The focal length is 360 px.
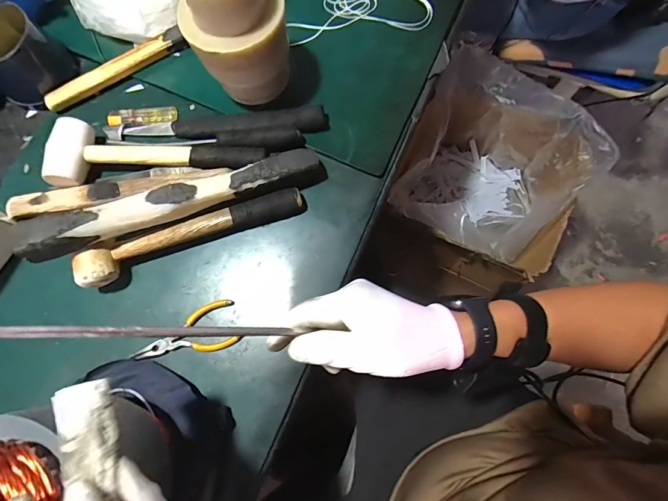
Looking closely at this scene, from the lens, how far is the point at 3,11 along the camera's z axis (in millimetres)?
452

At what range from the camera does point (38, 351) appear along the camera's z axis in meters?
0.41

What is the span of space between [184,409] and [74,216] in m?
0.23

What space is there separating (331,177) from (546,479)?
0.35 metres

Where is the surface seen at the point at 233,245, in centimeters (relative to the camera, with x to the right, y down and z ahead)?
(-12.1, -0.6, 43.1)

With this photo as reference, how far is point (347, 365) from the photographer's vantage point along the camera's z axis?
0.27 m

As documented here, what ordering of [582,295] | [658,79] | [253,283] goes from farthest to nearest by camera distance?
[658,79], [253,283], [582,295]

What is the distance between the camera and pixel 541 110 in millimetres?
814

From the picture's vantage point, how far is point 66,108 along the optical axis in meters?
0.49

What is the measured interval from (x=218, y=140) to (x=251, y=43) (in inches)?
4.71

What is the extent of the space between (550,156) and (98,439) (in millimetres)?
961

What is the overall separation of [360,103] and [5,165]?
1.581ft

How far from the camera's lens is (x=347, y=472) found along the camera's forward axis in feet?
1.89

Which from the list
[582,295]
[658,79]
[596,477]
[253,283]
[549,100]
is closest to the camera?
[596,477]

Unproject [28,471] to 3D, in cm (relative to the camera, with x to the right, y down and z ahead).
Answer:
(-19.1, 13.8, 22.3)

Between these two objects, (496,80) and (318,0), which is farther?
(496,80)

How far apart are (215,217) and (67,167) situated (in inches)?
7.58

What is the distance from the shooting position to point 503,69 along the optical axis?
2.528 ft

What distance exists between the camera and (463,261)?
0.80 metres

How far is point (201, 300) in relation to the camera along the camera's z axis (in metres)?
0.42

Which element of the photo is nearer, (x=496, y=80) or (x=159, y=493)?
(x=159, y=493)

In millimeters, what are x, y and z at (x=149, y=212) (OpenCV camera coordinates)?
(-198, -40, 384)

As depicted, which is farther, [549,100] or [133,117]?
[549,100]
